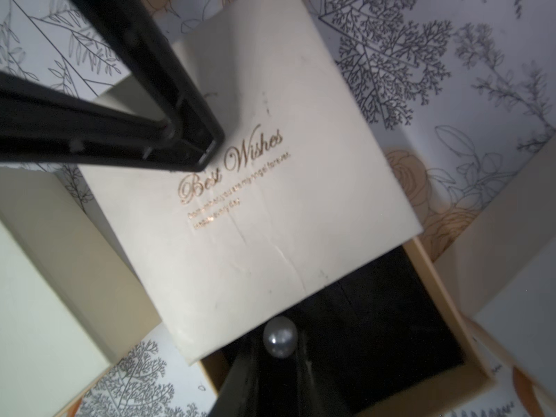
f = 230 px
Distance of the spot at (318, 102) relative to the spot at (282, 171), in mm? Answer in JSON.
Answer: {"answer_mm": 25}
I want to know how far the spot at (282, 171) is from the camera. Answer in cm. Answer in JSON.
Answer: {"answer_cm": 8}
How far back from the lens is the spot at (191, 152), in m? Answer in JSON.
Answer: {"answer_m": 0.07}
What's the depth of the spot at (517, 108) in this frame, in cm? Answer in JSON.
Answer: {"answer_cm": 11}
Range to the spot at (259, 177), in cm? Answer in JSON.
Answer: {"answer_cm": 8}
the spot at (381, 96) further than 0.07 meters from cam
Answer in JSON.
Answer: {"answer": true}
